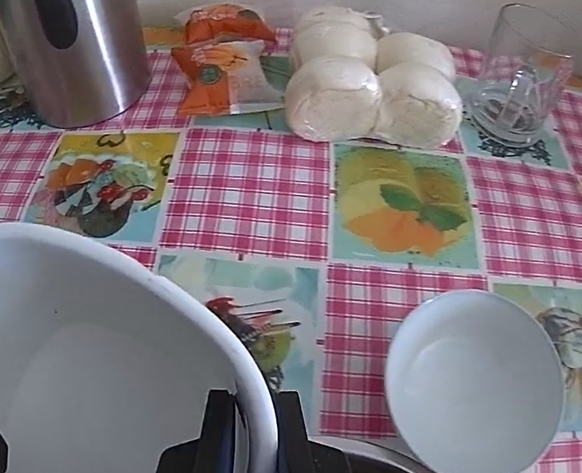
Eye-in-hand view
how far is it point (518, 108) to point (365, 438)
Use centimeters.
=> ~29.9 centimeters
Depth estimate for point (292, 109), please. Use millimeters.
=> ~386 millimeters
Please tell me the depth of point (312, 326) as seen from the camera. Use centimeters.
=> ~32.3 centimeters
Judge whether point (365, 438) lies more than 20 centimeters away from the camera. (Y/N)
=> Y
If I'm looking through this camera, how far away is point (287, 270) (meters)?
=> ~0.348 meters
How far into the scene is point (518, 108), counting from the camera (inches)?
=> ~15.1 inches
